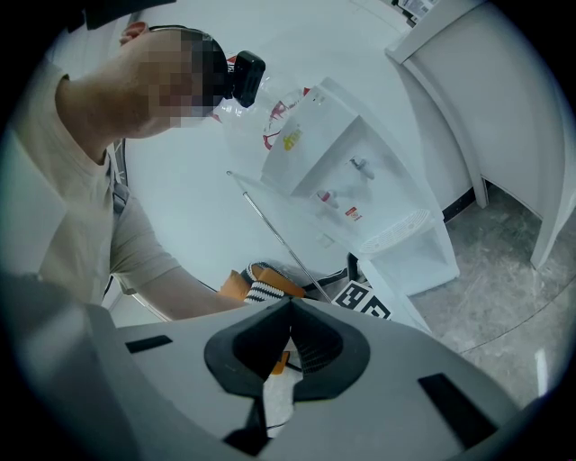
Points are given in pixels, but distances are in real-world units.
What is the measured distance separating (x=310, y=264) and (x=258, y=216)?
51.9 centimetres

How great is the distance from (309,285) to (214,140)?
1.313m

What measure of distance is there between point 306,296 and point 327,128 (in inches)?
45.55

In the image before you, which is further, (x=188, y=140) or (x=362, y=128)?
(x=188, y=140)

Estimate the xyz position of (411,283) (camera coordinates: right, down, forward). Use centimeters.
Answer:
(53.5, 22.7, 46.0)

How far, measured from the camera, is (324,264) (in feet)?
3.190

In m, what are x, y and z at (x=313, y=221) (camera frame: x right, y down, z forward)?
(0.069, -0.029, 0.402)

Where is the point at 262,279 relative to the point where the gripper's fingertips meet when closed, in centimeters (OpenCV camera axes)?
(-20.1, 30.1, 85.5)

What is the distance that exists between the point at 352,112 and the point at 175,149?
3.622 ft

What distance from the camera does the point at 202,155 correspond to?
0.678 m

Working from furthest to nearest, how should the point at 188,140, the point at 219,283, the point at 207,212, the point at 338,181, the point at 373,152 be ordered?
the point at 219,283, the point at 207,212, the point at 188,140, the point at 338,181, the point at 373,152

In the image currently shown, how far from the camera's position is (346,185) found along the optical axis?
1.066ft

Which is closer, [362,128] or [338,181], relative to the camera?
[362,128]

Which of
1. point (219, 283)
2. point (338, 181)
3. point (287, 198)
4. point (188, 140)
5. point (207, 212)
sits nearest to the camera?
point (338, 181)

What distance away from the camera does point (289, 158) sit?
0.296 m

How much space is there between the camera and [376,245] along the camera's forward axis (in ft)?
1.214

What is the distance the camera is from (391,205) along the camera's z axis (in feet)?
1.033

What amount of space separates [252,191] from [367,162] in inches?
24.82

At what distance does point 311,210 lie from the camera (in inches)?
15.11

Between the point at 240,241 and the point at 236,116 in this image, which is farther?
the point at 240,241

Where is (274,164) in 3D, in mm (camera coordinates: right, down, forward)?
(-41, -168, 318)

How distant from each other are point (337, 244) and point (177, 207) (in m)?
1.433

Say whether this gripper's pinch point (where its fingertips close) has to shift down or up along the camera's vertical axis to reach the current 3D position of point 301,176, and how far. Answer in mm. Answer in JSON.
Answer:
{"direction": "up", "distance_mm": 188}

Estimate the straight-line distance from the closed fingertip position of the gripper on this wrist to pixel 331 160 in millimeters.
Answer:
295

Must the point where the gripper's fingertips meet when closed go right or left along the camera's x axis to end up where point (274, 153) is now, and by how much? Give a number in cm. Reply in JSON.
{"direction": "left", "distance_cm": 3.0}

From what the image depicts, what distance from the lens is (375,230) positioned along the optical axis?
0.380m

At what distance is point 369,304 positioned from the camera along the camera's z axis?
18.7 centimetres
